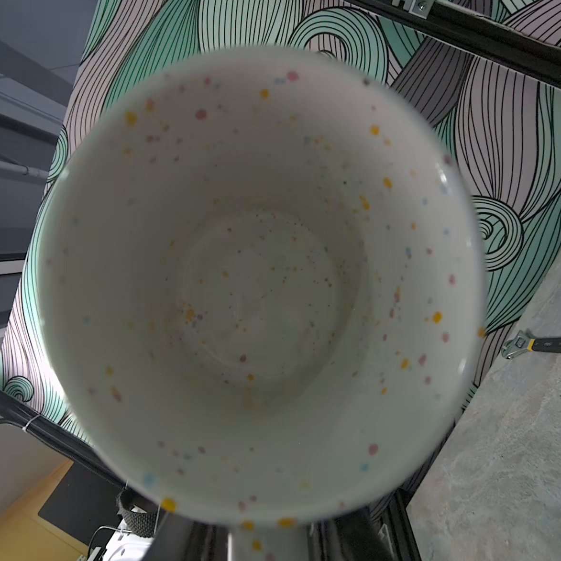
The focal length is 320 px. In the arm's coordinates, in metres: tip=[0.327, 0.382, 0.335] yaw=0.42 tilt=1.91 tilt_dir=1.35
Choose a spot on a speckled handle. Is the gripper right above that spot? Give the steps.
Speckled handle: at (262, 550)
Spot straight below the gripper: right of the picture
Error right in the picture: about -0.009 m
Error up in the picture: about -0.023 m
Picture right, in the arm's axes = (cos(yaw), sin(yaw)) = (cos(0.42), sin(0.42)) = (0.913, 0.408)
Picture up, in the arm's axes = (-sin(yaw), cos(yaw)) = (-0.408, 0.913)
Move = error right * picture right + error up * picture up = -0.009 * (0.913, 0.408) + (-0.023) * (-0.408, 0.913) = (0.001, -0.025) m
Goal = tip + move = (0.327, 0.382) + (0.001, -0.025) = (0.328, 0.357) m
Distance to move = sqrt(0.001^2 + (-0.025)^2) = 0.025 m
Lined up (within 0.02 m)? 0.025 >= 0.02, so no
